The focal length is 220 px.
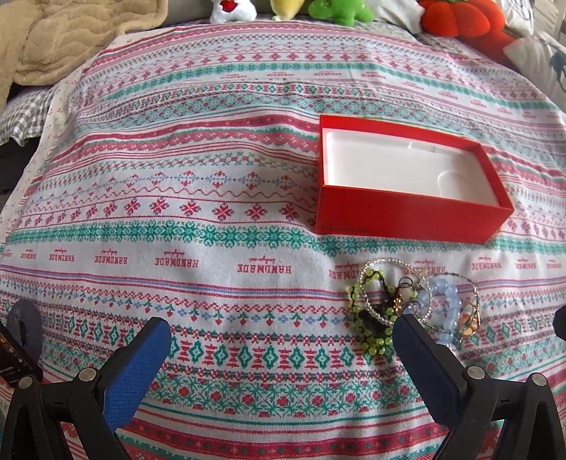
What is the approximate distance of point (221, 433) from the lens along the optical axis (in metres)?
0.13

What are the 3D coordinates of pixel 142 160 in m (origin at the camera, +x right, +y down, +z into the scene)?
(-0.156, -0.086, 0.248)

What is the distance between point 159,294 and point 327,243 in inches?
5.68

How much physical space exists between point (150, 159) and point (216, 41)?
29.3 cm

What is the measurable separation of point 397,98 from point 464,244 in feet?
0.76

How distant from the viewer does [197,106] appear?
0.958ft

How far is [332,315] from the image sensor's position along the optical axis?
0.597 ft

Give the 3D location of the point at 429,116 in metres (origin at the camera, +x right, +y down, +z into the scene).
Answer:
(0.201, -0.166, 0.287)

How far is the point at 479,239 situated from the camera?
20.1cm

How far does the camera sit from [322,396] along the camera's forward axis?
5.77 inches

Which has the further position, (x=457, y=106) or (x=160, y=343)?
(x=457, y=106)

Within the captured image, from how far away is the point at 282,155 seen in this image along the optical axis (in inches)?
10.17

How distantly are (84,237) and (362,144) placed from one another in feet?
0.94

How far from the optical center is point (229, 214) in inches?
8.65

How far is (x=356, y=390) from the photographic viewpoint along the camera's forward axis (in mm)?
148

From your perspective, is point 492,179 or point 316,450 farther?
point 492,179

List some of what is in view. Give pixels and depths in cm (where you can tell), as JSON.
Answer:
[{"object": "pale blue bead bracelet", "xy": [449, 301]}, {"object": "green bead bracelet", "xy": [368, 318]}, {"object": "open red box", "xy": [406, 219], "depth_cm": 19.1}]

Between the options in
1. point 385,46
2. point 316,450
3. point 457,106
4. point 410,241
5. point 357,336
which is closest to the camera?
point 316,450
